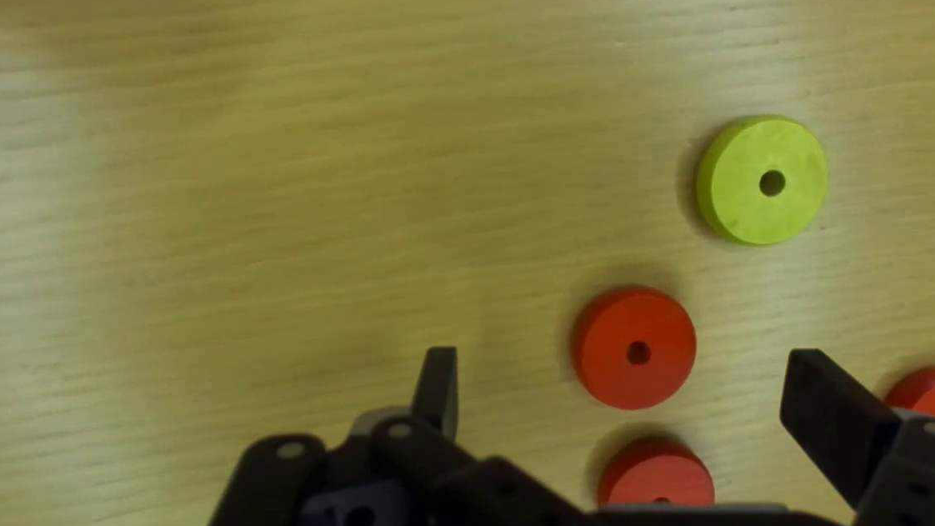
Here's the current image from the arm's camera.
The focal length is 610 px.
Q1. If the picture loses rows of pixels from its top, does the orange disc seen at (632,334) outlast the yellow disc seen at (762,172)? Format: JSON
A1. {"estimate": "yes"}

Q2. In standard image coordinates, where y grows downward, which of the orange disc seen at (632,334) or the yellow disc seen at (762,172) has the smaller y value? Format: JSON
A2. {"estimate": "the yellow disc"}

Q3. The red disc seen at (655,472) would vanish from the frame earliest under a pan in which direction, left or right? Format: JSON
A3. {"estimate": "left"}

